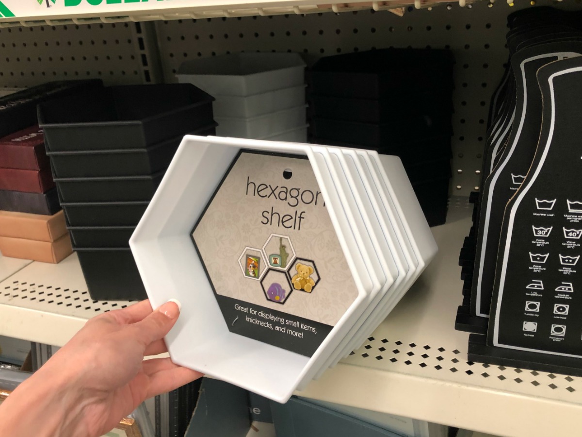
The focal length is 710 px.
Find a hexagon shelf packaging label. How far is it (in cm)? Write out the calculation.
Position in the image: (273, 253)
Opposite edges: (244, 150), (305, 355)
Size in the image = √((305 − 244)² + (355 − 150)²) = 214 px
Actual size ≈ 16.5 cm
Depth = focal length × actual size / size in the image = 710 × 16.5 / 214 = 54.7 cm
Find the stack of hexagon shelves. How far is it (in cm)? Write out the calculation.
Position in the image: (279, 254)
Opposite edges: (146, 285), (425, 222)
Size in the image = √((425 − 146)² + (285 − 222)²) = 286 px
Actual size ≈ 21.9 cm
Depth = focal length × actual size / size in the image = 710 × 21.9 / 286 = 54.4 cm
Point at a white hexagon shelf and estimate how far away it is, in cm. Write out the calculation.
Position in the image: (195, 285)
Opposite edges: (178, 147), (285, 399)
Size in the image = √((285 − 178)² + (399 − 147)²) = 274 px
Actual size ≈ 21.6 cm
Depth = focal length × actual size / size in the image = 710 × 21.6 / 274 = 56.0 cm
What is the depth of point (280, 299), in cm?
55.4
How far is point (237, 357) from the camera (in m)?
0.553
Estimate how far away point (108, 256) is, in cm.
65.3
